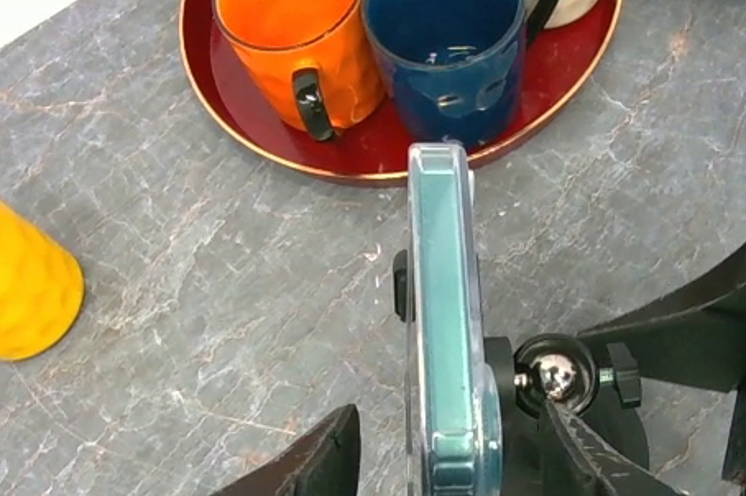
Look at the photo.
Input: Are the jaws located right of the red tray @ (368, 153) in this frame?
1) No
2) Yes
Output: 2
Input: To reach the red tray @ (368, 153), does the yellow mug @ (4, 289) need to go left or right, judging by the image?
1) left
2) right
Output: 2
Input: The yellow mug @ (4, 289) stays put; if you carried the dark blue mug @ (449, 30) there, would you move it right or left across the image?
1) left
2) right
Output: 1
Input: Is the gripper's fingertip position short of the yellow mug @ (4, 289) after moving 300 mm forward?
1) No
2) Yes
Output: 1
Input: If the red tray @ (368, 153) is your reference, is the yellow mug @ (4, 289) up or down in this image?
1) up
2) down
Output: 2
